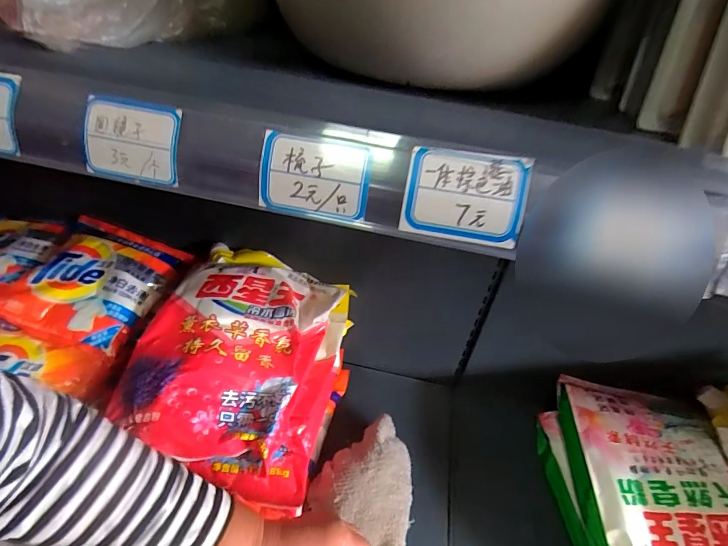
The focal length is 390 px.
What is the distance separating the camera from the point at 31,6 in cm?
20.2

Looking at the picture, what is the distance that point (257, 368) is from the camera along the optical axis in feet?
1.597

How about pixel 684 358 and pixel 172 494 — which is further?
pixel 684 358

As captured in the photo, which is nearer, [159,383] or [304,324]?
[159,383]

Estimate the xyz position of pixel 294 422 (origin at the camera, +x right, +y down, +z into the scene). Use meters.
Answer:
(-0.087, 0.187, 0.490)

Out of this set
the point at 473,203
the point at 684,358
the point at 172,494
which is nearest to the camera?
the point at 473,203

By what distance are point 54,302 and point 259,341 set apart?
0.301m

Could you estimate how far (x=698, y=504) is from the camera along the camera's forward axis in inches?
19.69

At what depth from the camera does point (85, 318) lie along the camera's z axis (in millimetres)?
532

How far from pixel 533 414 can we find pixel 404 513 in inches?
11.53

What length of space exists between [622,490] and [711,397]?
0.217m

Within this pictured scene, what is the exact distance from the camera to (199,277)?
56.2 cm

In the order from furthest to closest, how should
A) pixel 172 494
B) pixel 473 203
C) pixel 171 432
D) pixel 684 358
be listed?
pixel 684 358 > pixel 171 432 > pixel 172 494 > pixel 473 203

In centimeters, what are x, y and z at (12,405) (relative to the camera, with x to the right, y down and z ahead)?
(-21.6, 8.1, 24.2)

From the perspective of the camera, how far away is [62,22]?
8.58 inches

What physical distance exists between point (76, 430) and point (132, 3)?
295mm

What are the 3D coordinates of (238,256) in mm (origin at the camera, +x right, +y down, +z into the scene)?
(-202, -27, 633)

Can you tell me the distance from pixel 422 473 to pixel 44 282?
0.617 metres

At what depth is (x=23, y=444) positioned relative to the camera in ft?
0.796

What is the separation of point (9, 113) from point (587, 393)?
741 millimetres

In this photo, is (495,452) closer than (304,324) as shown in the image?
No

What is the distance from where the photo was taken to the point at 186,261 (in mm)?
630

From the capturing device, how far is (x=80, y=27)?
0.227 meters
